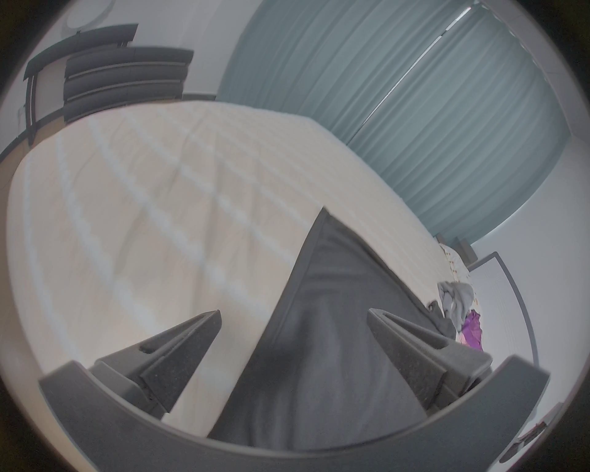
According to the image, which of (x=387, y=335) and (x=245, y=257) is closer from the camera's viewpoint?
(x=387, y=335)

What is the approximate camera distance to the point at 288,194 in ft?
0.937

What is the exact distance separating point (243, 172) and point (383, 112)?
4.715ft

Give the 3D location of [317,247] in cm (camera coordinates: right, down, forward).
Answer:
(3.6, 1.8, 24.3)

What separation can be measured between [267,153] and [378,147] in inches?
51.18

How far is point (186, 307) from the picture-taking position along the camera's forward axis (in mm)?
116

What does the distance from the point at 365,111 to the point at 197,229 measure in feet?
5.074

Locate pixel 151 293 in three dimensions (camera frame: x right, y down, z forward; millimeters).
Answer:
(-124, 50, 105)

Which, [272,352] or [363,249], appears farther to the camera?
[363,249]

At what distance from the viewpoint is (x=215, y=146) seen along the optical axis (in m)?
0.258

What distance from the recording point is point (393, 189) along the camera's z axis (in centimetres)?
132.2

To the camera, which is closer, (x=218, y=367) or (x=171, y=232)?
(x=218, y=367)

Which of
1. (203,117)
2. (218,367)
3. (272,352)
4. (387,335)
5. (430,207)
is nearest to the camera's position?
(387,335)

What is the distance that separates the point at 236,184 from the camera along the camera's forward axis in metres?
0.230

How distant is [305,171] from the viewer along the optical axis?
0.379 m

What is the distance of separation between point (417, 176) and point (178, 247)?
1.677 m

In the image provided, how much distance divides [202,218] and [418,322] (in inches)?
18.40

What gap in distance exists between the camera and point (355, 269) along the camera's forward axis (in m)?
0.260

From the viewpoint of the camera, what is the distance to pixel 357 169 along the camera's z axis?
27.96 inches

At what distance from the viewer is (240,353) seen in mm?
119

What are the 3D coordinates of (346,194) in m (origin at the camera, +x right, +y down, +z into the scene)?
(0.147, -0.118, 0.433)

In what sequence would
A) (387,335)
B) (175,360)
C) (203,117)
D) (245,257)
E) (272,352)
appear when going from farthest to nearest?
(203,117) > (245,257) > (272,352) > (387,335) > (175,360)

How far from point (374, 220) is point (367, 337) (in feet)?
1.125
